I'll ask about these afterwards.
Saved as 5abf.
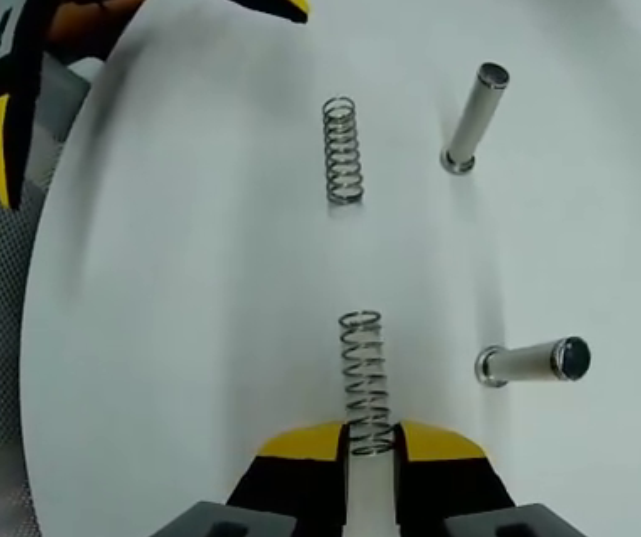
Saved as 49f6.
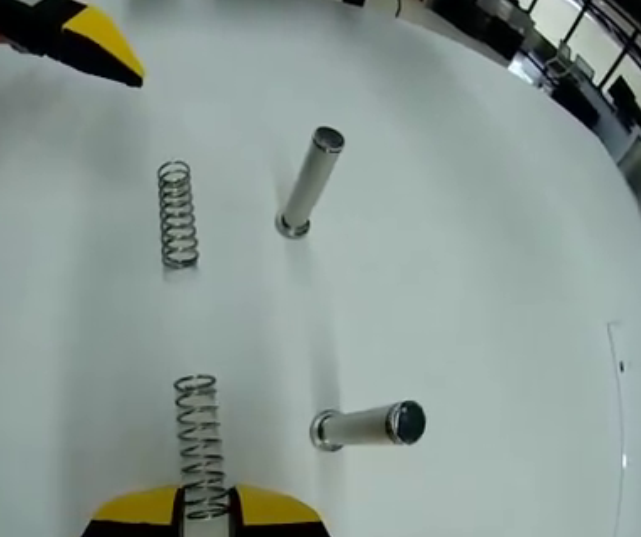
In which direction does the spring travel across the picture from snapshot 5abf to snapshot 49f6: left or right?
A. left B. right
A. left
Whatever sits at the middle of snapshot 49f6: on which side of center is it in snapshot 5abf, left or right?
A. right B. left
A. right
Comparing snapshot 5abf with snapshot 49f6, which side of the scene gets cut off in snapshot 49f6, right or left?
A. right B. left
B. left
